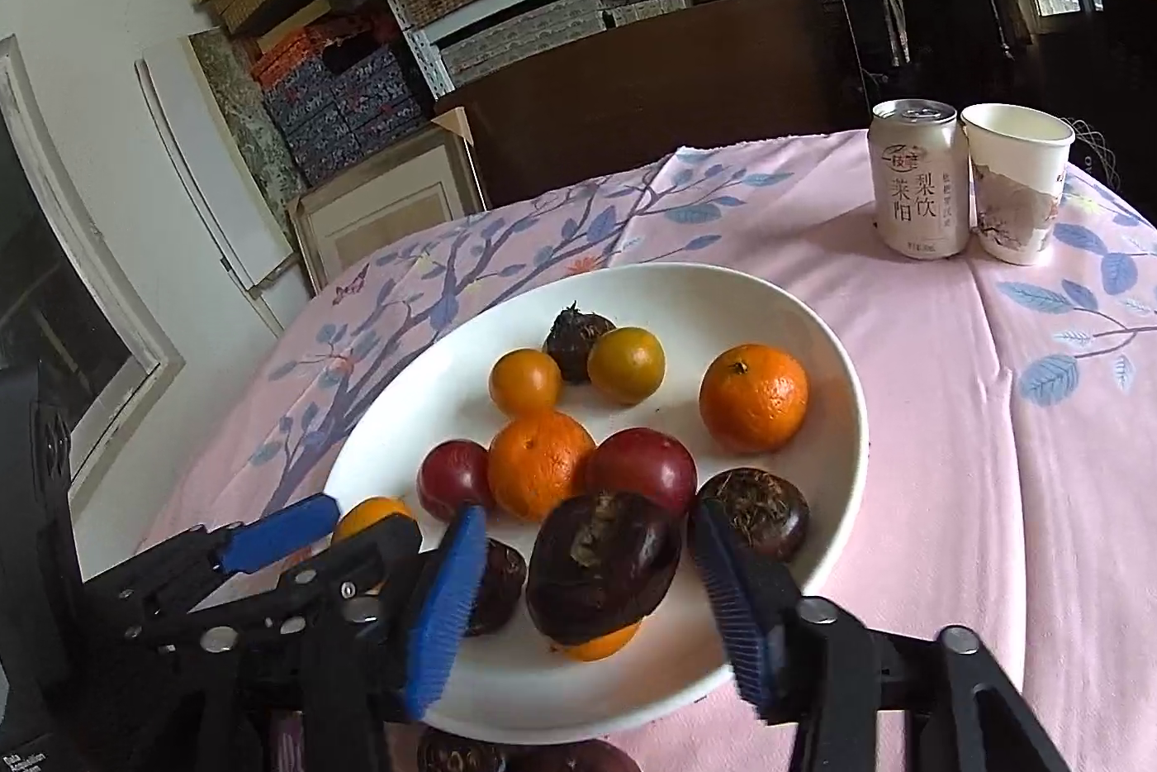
Test: the orange near (756, 389) width greater than 0.02 m?
Yes.
In terms of distance to the camera, which is greater: the drink can or the orange near (756, 389)? Use a full sentence.
Depth comparison of the drink can and the orange near (756, 389): the farther is the drink can.
Tell me how far into the scene the white plate sits, measured from the camera. In m, please. Roughly is fine. Use a full sentence.
The distance from the camera to the white plate is 0.16 m.
